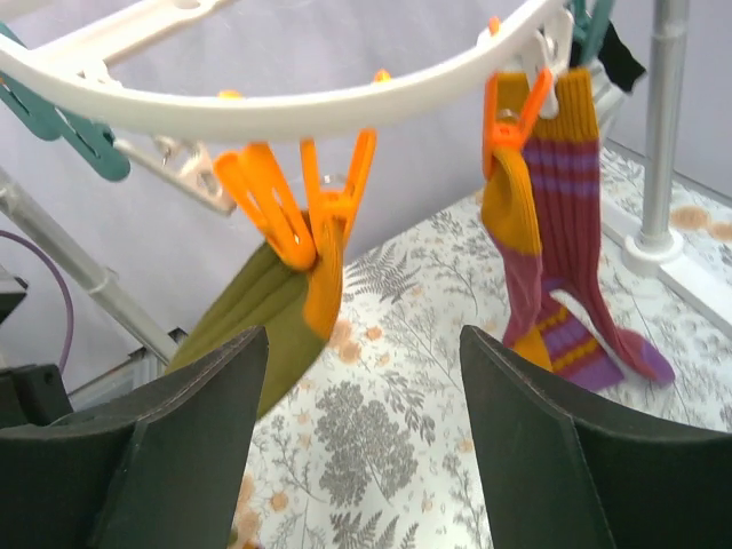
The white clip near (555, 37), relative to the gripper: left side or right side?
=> right
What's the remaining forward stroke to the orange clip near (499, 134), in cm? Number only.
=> 10.8
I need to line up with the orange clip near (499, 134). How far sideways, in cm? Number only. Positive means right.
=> +6.4
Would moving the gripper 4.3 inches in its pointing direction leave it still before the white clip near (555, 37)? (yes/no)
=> Yes
